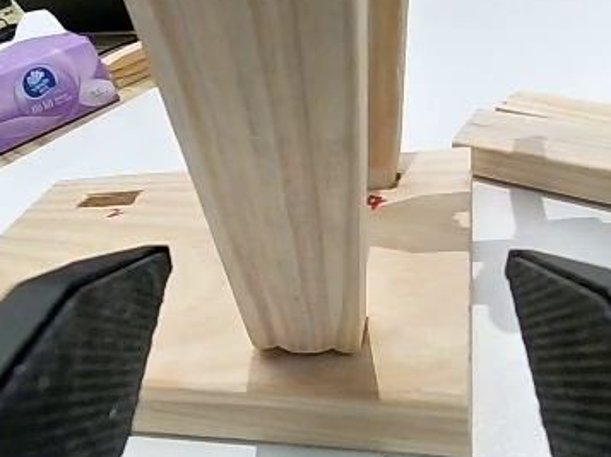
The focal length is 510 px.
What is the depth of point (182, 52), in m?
0.082
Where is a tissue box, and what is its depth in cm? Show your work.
Location: (31, 88)
Endpoints: (10, 43), (49, 129)
Apparent size = sqrt((49 - 10)^2 + (129 - 43)^2) = 94 px
Physical size ≈ 7.9 cm
Distance = focal length * physical size / apparent size = 510 * 7.9 / 94 = 42.9 cm
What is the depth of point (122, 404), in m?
0.082
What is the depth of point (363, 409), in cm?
14.3
